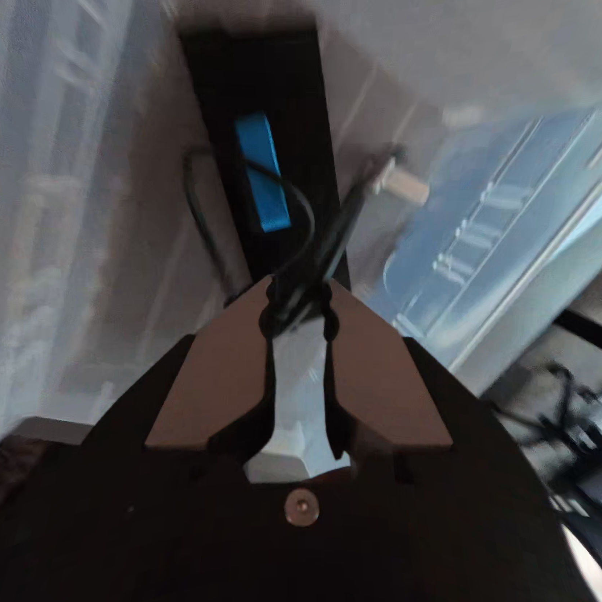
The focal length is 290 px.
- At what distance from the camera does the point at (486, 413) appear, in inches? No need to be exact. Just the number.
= 3
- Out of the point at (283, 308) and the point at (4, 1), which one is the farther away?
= point at (283, 308)
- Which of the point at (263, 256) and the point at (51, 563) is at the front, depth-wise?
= point at (51, 563)
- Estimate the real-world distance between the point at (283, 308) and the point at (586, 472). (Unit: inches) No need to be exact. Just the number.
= 70
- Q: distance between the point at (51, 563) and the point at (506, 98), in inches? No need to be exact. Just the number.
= 9
